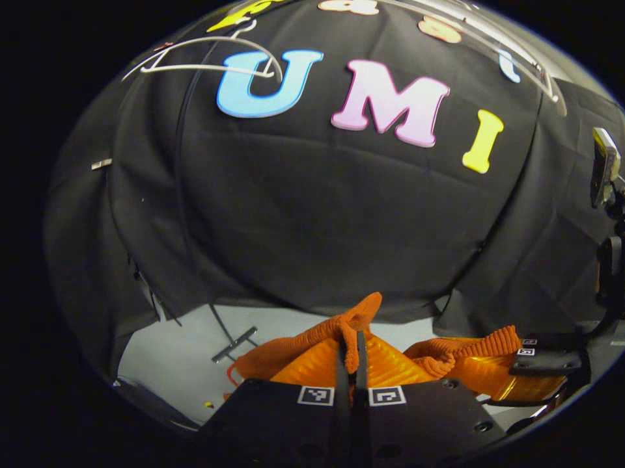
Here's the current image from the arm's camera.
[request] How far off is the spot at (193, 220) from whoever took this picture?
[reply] Around 67.7cm.
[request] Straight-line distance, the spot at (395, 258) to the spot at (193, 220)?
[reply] Around 79.1cm.
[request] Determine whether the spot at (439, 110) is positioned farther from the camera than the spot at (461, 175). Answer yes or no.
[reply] No.
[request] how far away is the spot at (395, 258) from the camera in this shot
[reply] Around 76.7cm.
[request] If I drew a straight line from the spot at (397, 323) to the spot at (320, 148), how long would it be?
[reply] Around 106.2cm.
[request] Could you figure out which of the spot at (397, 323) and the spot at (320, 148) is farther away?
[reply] The spot at (397, 323).
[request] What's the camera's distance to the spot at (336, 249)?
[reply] Around 74.8cm.
